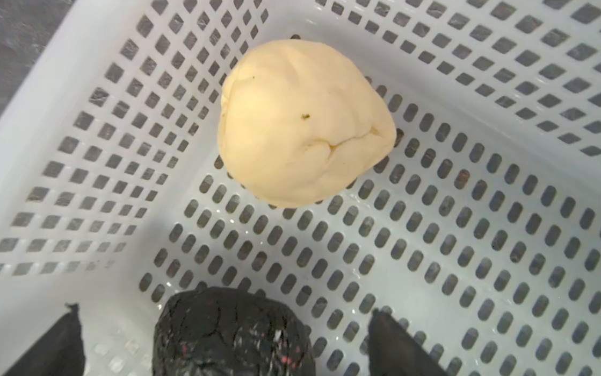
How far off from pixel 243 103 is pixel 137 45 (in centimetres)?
4.8

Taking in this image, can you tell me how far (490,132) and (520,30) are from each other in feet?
0.205

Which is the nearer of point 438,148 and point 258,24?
point 258,24

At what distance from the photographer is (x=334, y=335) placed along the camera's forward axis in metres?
0.215

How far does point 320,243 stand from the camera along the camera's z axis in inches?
8.42

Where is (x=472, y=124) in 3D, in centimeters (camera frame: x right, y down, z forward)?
(9.0, -3.4, 21.8)

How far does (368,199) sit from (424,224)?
3.0 cm

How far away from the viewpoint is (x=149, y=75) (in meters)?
0.141

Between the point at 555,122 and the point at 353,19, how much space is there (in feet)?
0.348

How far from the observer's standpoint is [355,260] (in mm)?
215

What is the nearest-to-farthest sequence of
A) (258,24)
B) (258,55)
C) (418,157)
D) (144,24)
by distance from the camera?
(144,24)
(258,55)
(258,24)
(418,157)

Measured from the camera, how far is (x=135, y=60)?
128 mm

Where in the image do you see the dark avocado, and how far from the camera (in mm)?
[229, 366], 154 mm

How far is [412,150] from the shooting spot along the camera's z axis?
0.717 feet

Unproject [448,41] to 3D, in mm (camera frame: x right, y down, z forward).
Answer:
(70, -68, 186)

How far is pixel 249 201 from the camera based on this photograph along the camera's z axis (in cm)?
21.2

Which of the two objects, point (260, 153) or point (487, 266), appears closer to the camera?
point (260, 153)

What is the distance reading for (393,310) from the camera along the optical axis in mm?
216
